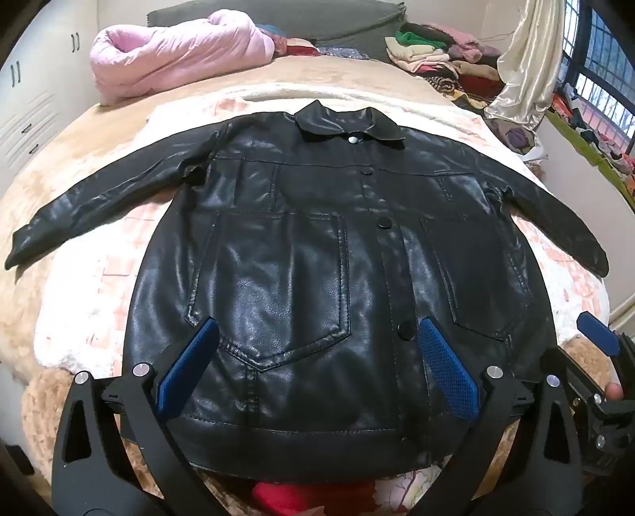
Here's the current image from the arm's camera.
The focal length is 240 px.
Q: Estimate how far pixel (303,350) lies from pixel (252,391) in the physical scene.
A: About 4.8 centimetres apart.
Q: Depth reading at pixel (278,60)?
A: 104.5 centimetres, roughly.
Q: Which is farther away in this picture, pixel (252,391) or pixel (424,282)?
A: Pixel (424,282).
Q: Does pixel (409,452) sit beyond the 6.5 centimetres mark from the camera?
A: yes
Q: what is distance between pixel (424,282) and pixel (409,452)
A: Estimated: 14.8 centimetres.
